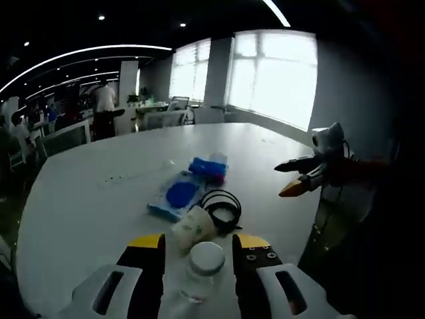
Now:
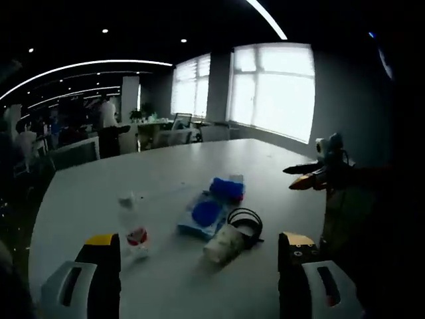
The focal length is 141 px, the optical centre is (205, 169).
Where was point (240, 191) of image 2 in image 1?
[221, 172]
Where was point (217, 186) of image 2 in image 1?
[196, 166]
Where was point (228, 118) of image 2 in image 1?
[225, 102]
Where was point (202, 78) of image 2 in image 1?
[201, 63]
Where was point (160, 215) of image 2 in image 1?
[134, 195]
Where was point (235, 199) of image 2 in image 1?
[215, 180]
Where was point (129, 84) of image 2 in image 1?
[127, 68]
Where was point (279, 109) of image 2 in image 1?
[278, 95]
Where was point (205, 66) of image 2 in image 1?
[205, 50]
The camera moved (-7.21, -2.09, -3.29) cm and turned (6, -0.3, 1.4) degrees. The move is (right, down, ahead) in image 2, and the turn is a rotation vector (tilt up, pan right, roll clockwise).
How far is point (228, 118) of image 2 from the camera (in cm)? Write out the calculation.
Same point in image 1: (225, 102)
Lens distortion: too large to triangulate
Depth by eye ≈ 299.6 cm
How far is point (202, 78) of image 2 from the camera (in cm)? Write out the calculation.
Same point in image 1: (201, 63)
Lens distortion: too large to triangulate
Depth by eye ≈ 324.6 cm
